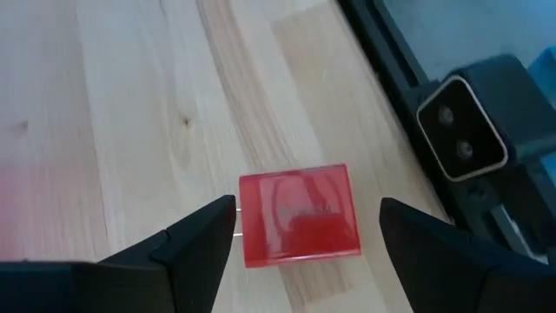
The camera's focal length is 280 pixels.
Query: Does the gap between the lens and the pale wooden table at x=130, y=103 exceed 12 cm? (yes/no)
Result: yes
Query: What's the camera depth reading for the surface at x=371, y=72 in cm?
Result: 18.7 cm
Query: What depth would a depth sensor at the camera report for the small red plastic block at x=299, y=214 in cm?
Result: 13.8 cm
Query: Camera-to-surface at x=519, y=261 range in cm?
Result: 6.0 cm
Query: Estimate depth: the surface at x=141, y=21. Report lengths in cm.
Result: 21.8 cm
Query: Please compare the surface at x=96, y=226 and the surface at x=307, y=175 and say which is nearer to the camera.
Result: the surface at x=307, y=175
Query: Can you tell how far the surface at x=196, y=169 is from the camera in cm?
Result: 17.9 cm
